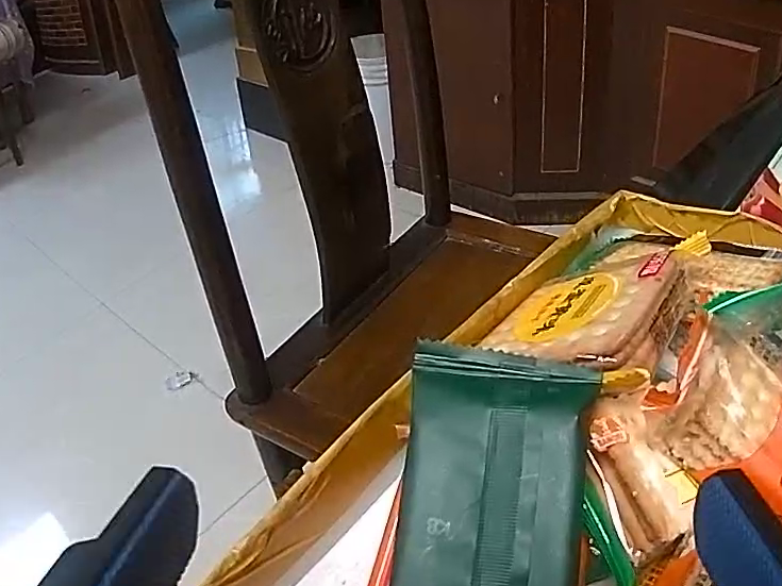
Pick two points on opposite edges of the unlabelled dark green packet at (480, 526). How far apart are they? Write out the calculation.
Actual span ~ 4.6 cm
Opposite edges: (399, 515), (579, 541)
Span in the image = sqrt((579 - 399)**2 + (541 - 515)**2) = 182 px
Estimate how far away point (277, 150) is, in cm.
221.8
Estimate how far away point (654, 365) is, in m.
0.180
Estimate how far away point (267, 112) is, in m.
2.239
